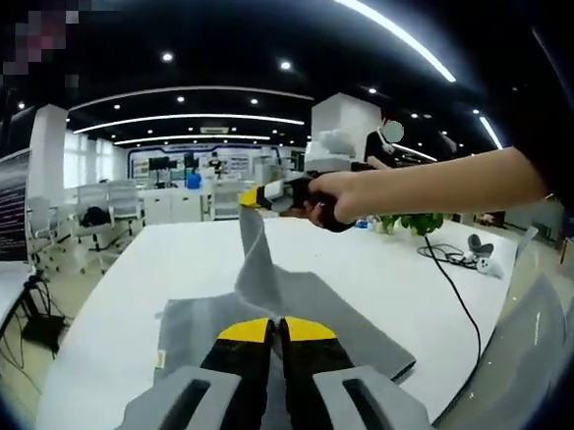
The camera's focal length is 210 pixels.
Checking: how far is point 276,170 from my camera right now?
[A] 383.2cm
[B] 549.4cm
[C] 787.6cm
[A] 383.2cm
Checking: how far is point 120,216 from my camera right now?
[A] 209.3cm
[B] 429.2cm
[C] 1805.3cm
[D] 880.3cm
[A] 209.3cm
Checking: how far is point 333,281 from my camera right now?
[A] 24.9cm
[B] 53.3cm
[B] 53.3cm
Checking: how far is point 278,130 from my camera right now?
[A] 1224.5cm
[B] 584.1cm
[B] 584.1cm
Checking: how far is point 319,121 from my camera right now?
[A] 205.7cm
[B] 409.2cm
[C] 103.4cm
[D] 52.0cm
[B] 409.2cm
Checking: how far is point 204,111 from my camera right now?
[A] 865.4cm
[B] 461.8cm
[B] 461.8cm
